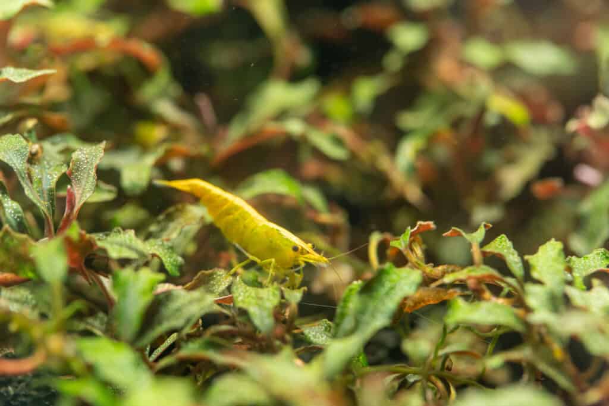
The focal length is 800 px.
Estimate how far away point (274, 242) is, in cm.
11.7
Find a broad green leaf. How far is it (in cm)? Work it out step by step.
Position in the image: (366, 314)
Edge pixels: (321, 369), (405, 268)
Apparent size = √((405 − 321)² + (369 − 268)²) = 131 px
Real size ≈ 1.5 cm
Distance = focal length × real size / apparent size = 800 × 1.5 / 131 = 9.2 cm
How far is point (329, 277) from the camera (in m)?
0.12
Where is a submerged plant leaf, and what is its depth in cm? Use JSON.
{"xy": [483, 314], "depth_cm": 8.6}
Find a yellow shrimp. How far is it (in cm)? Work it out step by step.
Position in the image: (251, 230)
Edge pixels: (156, 181), (324, 264)
Apparent size = √((324 − 156)² + (264 − 181)²) = 187 px
Real size ≈ 2.8 cm
Distance = focal length × real size / apparent size = 800 × 2.8 / 187 = 12.0 cm
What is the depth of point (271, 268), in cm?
11.4
